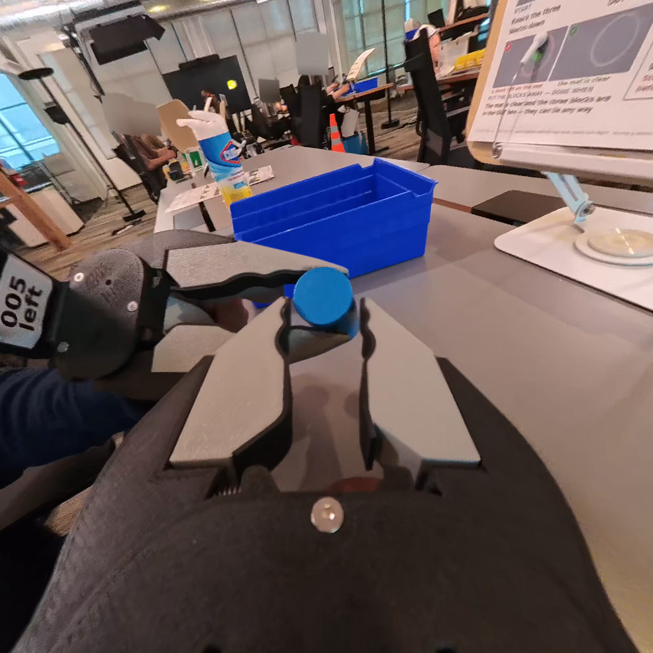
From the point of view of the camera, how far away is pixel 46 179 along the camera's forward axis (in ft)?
15.751

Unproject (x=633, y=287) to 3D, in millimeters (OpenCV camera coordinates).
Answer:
(309, -39, 275)

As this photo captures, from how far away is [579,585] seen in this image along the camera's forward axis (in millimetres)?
45

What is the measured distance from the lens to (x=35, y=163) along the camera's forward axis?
475.5cm

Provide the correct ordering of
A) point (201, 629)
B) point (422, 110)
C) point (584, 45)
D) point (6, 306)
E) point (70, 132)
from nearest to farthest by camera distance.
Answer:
point (201, 629) → point (6, 306) → point (584, 45) → point (422, 110) → point (70, 132)

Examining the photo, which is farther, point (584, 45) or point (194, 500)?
point (584, 45)

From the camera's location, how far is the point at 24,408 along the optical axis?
0.241 m

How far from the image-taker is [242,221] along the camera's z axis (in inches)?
19.68

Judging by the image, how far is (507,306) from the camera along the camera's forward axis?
0.984 ft

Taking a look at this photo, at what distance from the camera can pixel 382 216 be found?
34.7cm

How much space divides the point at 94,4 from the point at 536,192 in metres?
6.566

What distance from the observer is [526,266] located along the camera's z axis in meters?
0.341

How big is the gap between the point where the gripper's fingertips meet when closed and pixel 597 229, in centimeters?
41.7

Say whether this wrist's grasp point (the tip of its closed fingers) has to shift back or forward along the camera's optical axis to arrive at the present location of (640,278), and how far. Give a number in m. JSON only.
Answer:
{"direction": "forward", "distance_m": 0.128}

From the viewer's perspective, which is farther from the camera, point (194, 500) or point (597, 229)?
point (597, 229)

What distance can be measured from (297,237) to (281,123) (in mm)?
5659

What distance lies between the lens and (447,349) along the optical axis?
0.905 feet

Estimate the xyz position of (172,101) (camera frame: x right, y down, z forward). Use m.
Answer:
(-0.760, -1.110, 1.354)

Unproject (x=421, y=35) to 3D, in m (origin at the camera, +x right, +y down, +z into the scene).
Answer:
(0.358, -1.095, 1.031)

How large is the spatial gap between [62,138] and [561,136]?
7446 mm

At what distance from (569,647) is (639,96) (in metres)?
0.341

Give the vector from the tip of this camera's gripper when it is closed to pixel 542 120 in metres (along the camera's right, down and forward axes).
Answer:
(0.208, -0.183, 0.110)

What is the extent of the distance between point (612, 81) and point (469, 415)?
322 mm

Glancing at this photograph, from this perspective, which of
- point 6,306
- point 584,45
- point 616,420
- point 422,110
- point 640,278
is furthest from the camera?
point 422,110

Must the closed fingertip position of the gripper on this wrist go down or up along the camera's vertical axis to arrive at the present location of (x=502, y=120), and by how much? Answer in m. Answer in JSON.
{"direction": "up", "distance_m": 0.208}

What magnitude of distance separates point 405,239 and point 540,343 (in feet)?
0.678
